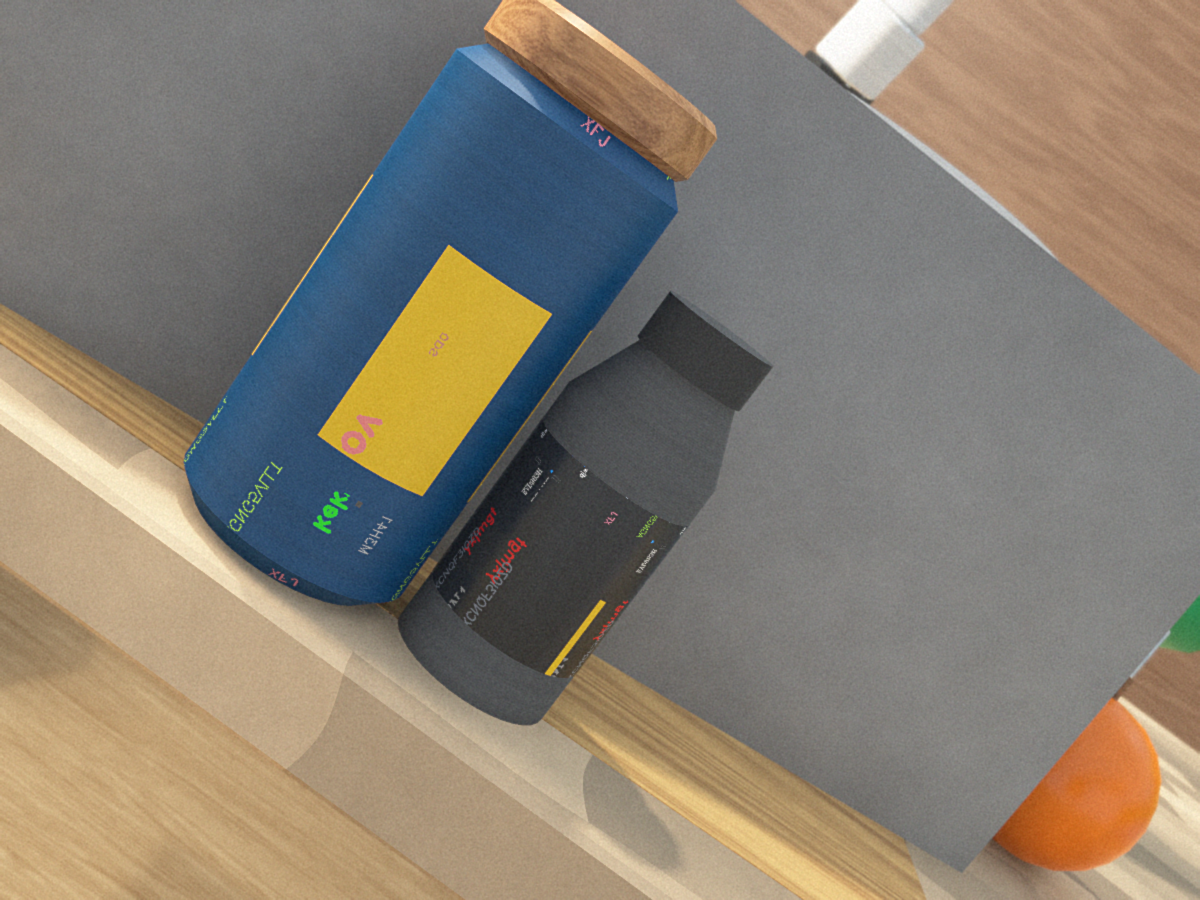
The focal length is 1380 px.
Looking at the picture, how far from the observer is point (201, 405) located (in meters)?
0.367

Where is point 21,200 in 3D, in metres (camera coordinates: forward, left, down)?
(0.343, 0.144, -0.062)

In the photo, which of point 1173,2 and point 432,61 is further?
point 1173,2

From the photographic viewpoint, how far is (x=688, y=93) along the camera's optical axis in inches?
14.17

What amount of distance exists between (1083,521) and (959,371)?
6.6 cm

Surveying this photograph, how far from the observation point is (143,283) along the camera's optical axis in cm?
35.4

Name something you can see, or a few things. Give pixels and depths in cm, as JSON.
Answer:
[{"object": "bottle", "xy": [583, 515], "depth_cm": 31.1}]

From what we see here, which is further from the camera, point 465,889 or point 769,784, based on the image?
point 769,784

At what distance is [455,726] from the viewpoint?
0.307 m

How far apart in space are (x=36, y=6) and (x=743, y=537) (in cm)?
23.2

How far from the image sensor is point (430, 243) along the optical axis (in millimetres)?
291

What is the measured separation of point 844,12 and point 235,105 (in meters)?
2.758

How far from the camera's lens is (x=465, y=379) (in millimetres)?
298

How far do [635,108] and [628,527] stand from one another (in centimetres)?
9.2

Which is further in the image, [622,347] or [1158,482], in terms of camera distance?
[1158,482]

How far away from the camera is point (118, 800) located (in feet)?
5.687

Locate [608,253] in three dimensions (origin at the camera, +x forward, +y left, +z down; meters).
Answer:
(0.299, -0.002, -0.043)

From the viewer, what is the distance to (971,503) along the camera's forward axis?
41.1 cm
